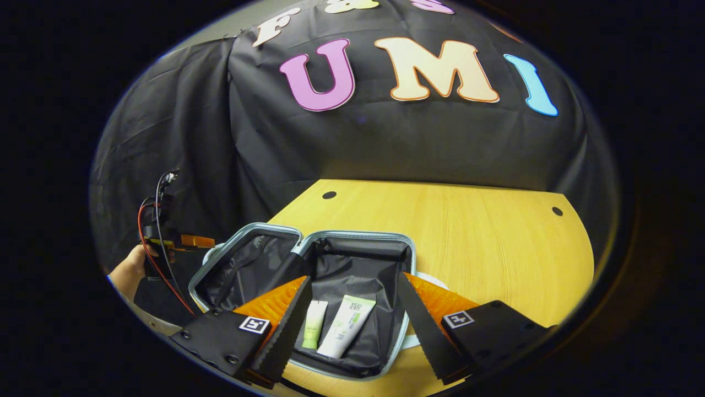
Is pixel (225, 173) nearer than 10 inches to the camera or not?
nope
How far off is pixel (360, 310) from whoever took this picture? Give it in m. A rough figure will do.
I'd say 0.25 metres.
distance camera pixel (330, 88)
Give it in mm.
I'd estimate 476 millimetres.
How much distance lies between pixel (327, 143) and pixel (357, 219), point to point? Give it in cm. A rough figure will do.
Best guess: 34 centimetres.
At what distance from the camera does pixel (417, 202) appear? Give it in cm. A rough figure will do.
It's 49 centimetres away.
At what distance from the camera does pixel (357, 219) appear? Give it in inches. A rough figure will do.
20 inches from the camera.
